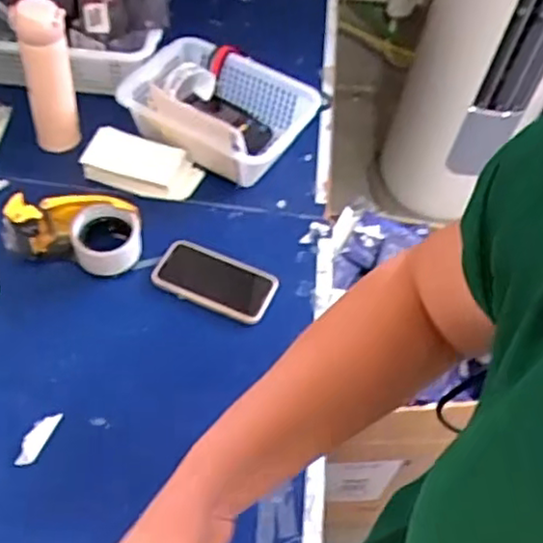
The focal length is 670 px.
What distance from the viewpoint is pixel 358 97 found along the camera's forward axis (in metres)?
2.57

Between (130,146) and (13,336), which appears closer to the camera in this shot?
(13,336)

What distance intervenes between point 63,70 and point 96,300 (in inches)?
13.92

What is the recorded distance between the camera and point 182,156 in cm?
102.6

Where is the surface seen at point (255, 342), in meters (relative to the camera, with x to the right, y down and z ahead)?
(-0.021, 0.090, 0.836)

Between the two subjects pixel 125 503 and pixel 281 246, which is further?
pixel 281 246

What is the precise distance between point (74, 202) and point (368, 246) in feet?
1.74

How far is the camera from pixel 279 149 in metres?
1.01

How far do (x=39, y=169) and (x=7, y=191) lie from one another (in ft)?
0.23

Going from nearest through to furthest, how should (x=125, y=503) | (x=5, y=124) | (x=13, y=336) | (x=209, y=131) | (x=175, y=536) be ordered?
(x=175, y=536) < (x=125, y=503) < (x=13, y=336) < (x=209, y=131) < (x=5, y=124)

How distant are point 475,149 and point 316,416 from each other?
1.56 meters

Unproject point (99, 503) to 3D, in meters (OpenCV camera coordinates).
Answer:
(-0.183, 0.248, 0.700)

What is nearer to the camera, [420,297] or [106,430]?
[420,297]

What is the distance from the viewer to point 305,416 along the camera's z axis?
1.452ft

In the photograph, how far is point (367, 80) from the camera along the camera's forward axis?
250.4 centimetres

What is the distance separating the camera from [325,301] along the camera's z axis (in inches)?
35.12

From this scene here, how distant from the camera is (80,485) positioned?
70.7cm

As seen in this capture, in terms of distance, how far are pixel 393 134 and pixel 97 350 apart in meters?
1.60

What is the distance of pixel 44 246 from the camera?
91.2 cm

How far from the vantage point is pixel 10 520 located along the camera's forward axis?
67.8 centimetres

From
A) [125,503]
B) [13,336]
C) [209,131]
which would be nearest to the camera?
[125,503]

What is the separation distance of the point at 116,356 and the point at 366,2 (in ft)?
5.79

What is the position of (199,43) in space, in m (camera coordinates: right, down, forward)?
(-0.120, -0.372, 1.097)
